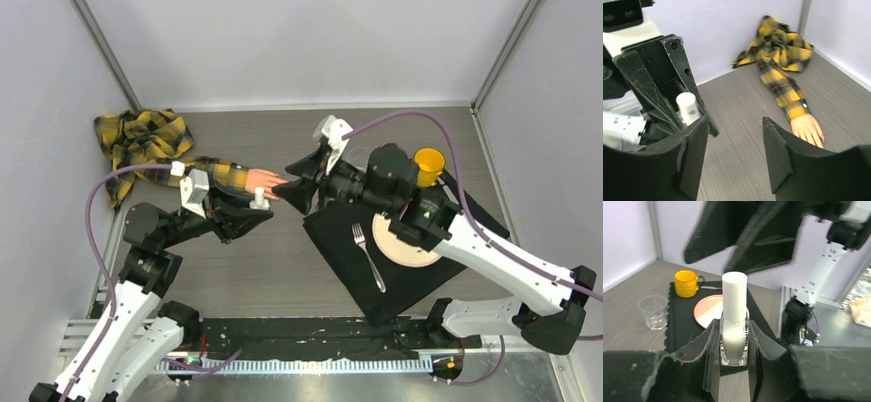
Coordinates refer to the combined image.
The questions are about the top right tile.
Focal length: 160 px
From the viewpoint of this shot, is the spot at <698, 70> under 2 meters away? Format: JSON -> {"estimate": true}
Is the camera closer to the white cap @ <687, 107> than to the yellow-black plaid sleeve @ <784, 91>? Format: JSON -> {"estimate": true}
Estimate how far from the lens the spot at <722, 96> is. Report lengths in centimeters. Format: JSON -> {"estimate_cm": 67}
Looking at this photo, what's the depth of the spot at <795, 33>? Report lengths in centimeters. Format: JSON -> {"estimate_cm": 72}
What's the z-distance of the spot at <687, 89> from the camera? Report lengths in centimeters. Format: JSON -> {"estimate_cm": 19}
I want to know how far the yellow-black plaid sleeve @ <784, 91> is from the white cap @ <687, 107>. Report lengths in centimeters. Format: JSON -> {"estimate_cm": 48}
